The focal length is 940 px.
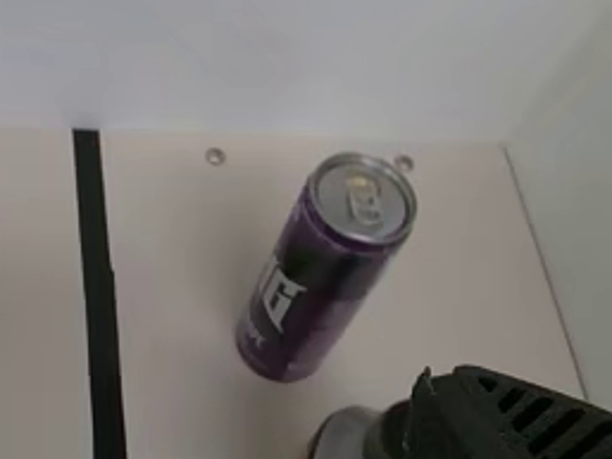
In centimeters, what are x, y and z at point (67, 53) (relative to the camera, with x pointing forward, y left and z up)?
(58.4, 14.9, 11.0)

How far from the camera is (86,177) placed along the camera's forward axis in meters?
0.619

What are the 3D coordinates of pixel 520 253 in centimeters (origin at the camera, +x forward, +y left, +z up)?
(69.0, -14.7, -1.9)

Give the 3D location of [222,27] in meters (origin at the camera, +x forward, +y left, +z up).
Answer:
(0.594, 0.053, 0.124)

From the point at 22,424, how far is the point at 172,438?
0.087 m

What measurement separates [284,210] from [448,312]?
0.129 metres

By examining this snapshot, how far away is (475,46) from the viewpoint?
0.655m

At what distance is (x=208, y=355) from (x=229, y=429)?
0.162ft

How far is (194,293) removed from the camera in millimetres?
591

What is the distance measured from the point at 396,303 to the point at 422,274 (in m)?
0.033

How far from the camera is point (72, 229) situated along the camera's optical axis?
1.941 ft

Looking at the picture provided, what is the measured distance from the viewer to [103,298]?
0.569 metres

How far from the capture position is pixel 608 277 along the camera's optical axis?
62.5 centimetres

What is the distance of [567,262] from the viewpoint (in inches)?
26.18

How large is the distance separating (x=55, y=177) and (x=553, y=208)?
1.121ft

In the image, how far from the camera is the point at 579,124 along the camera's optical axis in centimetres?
66.2

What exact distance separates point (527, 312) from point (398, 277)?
0.300ft

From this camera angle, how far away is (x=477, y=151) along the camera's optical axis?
0.736 metres
